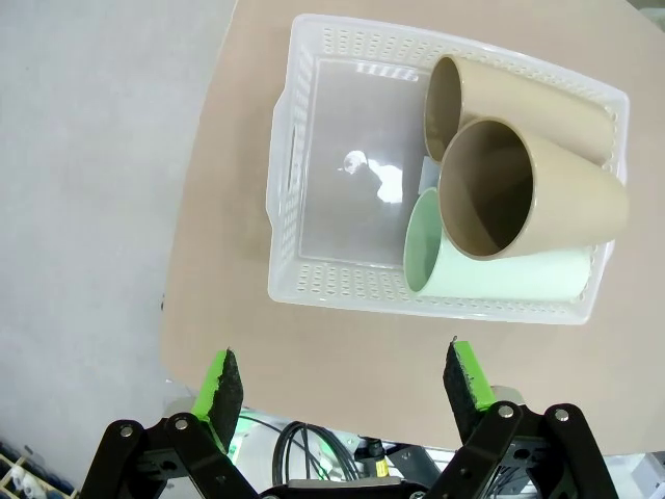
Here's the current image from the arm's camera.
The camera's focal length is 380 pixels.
### Measured from the camera, is point (400, 246) farther than the mint cup near (499, 279)? (yes/no)
Yes.

### Report the depth value at point (251, 207). Measure in centimetres. Leave out the unit.
34.4

### How far away from the viewer does point (76, 136) sit (centimetres)? Leave out the unit.
120.3

### what is distance between the mint cup near (499, 279) and point (153, 390)
Measure in centimetres. Leave out the unit.
165.4

### Find the distance between point (68, 473) and the camera. Measure in centimetres. Leave out the unit.
173.2

### Is it point (84, 415) or point (521, 429) that's closer to the camera?
point (521, 429)

### distance camera point (153, 390)
Measure in centimetres. Leave out the unit.
149.7

